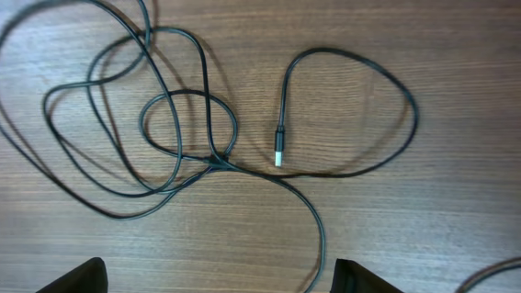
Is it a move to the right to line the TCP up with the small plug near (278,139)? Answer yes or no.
yes
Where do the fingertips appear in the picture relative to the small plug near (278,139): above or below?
below
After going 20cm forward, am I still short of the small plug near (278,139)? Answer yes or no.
no
